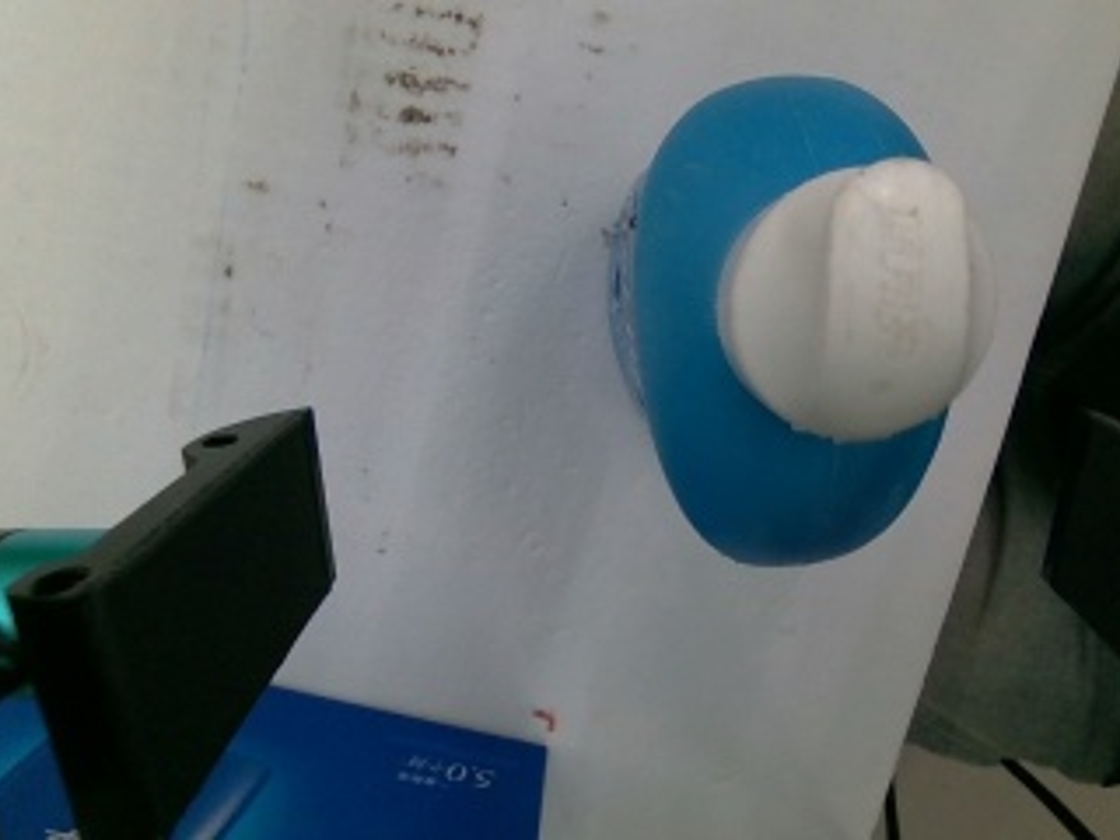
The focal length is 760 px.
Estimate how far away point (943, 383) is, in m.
0.089
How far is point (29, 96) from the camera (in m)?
0.258
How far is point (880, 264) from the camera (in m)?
0.084
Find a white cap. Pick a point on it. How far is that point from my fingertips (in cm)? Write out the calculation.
Where the fingertips would meet: at (684, 470), depth ≈ 11.4 cm
White cap: at (852, 302), depth ≈ 8.5 cm
Ahead = object depth − fingertip depth = 8.5 − 11.4 = -2.9 cm
Right of the fingertips ≈ 1.6 cm
Down from the fingertips ≈ -2.1 cm
Distance = √(ahead² + right² + down²) = √((-2.9)² + 1.6² + (-2.1)²) = 3.9 cm
